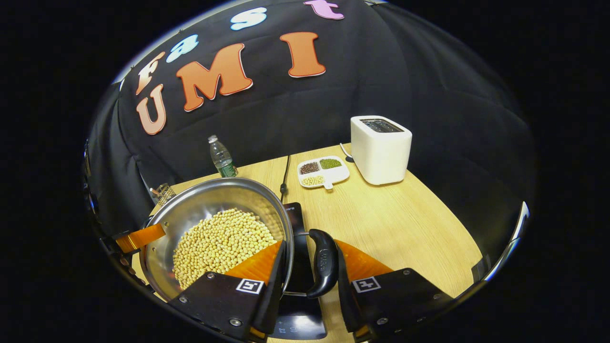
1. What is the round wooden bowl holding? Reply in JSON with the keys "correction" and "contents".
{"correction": "The bowl is shiny metal, not wooden", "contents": "pale yellow beans"}
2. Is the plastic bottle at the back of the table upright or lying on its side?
The bottle is standing upright.
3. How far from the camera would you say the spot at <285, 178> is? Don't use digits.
Fifty-two centimetres
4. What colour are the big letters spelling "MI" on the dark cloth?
Orange
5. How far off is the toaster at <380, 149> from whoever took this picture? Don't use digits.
Thirty-one centimetres
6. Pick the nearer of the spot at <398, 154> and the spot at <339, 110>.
The spot at <398, 154>
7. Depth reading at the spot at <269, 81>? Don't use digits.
Fifty-one centimetres
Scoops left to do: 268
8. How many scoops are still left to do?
268 scoops
